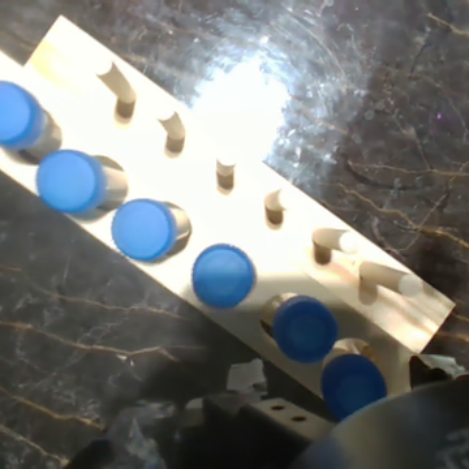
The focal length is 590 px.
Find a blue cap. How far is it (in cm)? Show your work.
Pixel: (222, 269)
Edges: (208, 305), (236, 249)
Apparent size = √((236 - 208)² + (305 - 249)²) = 63 px
Real size ≈ 2.0 cm
Depth = focal length · real size / apparent size = 590 · 2.0 / 63 = 18.7 cm
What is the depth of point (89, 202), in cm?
18.9
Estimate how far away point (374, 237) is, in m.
0.302
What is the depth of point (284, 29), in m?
0.296
